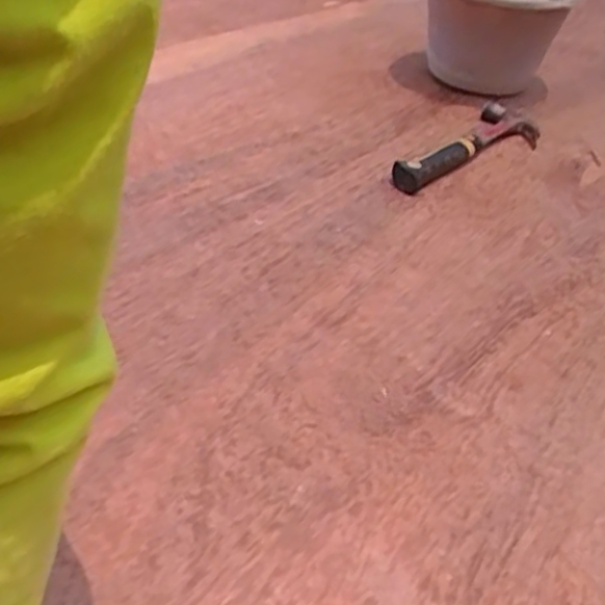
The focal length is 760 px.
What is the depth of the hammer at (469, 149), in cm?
88.5
